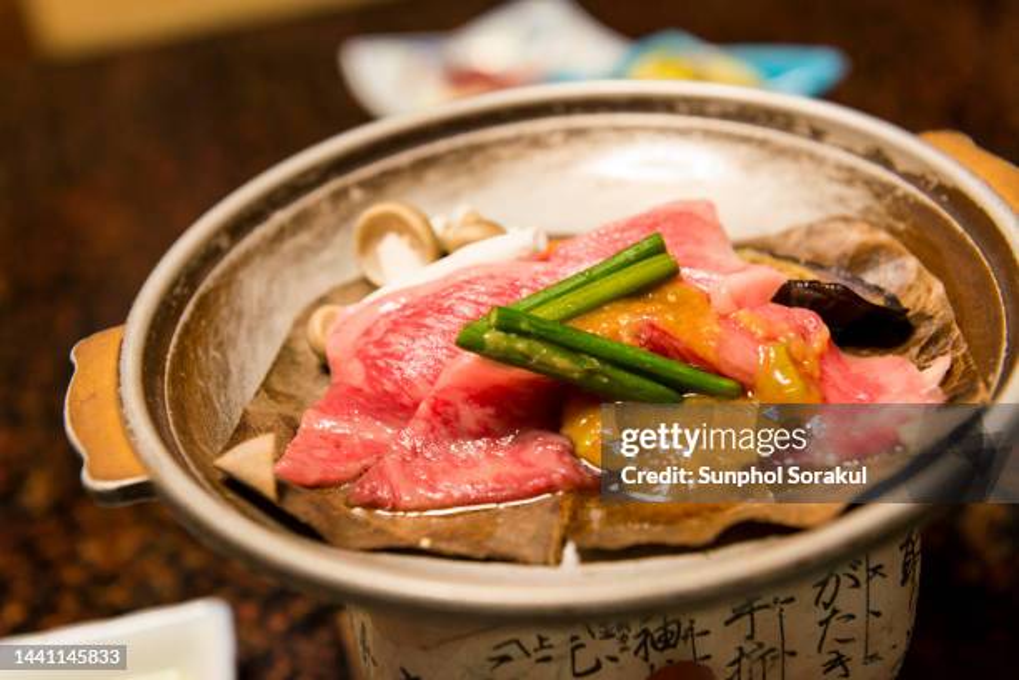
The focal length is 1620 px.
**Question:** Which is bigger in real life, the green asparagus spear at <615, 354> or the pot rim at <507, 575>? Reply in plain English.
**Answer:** In reality, between the green asparagus spear at <615, 354> and the pot rim at <507, 575>, the bigger object is the pot rim.

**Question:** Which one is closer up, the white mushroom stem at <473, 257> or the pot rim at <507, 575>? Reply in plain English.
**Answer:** Depth-wise, of the white mushroom stem at <473, 257> and the pot rim at <507, 575>, the nearer is the pot rim.

